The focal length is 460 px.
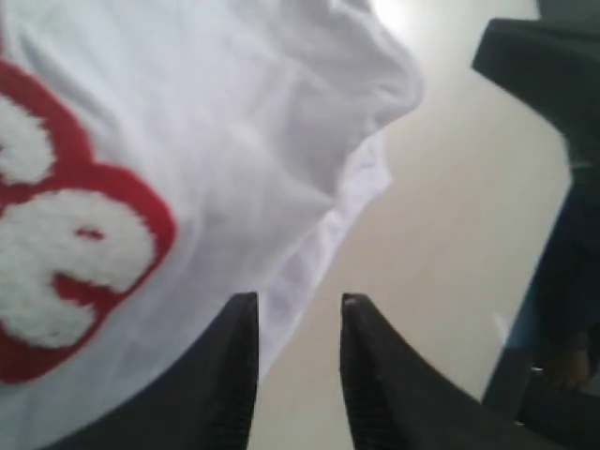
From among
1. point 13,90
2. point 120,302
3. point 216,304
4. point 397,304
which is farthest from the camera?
point 397,304

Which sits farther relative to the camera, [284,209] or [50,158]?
[284,209]

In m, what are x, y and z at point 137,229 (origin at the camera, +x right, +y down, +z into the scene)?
(-0.059, 0.009, 0.169)

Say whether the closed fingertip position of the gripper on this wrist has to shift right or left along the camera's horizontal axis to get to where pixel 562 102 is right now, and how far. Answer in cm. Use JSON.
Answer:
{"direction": "right", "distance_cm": 13.9}

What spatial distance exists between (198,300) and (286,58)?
0.139 metres

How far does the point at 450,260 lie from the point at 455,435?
367 millimetres

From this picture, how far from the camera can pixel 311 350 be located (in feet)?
0.879

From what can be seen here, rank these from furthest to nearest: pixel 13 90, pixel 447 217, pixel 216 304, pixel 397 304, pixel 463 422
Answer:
pixel 447 217 → pixel 397 304 → pixel 216 304 → pixel 13 90 → pixel 463 422

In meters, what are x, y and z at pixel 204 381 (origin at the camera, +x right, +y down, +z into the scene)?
(-0.015, 0.029, 0.076)

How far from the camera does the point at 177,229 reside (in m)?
0.181

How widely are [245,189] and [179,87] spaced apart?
0.052 meters

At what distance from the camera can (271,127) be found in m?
0.231

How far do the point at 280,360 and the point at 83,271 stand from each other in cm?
12.8

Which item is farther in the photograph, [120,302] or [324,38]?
[324,38]

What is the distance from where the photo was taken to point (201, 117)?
19.4 centimetres

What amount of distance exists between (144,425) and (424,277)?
0.335 m

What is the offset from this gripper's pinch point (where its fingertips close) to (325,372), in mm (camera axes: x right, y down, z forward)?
(15, 69, 157)

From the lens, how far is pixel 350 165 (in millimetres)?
299

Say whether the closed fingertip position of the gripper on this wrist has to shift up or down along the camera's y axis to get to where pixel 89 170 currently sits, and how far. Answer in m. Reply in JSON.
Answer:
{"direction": "up", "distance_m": 0.043}

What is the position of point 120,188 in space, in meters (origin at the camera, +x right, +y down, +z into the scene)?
(-0.062, -0.005, 0.162)

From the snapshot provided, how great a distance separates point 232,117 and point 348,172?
109mm

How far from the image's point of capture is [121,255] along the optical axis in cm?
16.4

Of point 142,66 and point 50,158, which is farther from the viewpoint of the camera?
point 142,66

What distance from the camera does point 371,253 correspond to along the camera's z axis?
12.49 inches

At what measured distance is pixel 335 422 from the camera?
0.283 metres

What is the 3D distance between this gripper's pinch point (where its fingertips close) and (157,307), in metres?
0.072

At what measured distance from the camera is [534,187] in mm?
596
